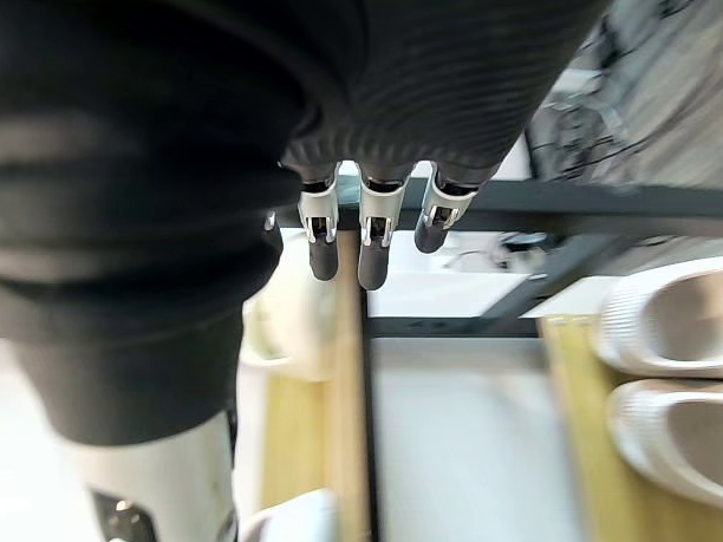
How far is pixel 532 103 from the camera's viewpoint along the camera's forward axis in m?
0.067

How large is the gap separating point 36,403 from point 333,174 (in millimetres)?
505

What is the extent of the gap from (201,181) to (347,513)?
207 mm

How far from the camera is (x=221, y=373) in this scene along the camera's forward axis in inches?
2.41

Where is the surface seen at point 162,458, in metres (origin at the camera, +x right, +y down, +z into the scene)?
(-0.034, 0.032, 0.057)

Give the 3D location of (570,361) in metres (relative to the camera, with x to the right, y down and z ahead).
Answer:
(0.251, 0.110, 0.436)

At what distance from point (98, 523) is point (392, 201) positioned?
122 millimetres

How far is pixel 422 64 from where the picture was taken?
51 mm

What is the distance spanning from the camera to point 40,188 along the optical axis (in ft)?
0.125

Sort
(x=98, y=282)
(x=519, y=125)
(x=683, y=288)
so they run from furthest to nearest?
(x=683, y=288) > (x=519, y=125) > (x=98, y=282)

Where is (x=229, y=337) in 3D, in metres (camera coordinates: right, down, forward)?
(-0.023, 0.012, 0.061)

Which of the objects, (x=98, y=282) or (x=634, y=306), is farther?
(x=634, y=306)

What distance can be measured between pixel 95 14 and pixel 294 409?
1.389ft

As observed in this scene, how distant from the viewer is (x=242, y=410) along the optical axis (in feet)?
1.482

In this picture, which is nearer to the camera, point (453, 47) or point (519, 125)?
point (453, 47)

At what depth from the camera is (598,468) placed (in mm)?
394

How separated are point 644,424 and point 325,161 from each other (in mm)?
377

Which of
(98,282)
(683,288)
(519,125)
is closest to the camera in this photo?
(98,282)

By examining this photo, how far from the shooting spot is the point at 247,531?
0.182m

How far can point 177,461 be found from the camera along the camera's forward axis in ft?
0.194

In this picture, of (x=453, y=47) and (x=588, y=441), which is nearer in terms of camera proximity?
(x=453, y=47)

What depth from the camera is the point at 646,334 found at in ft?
1.085
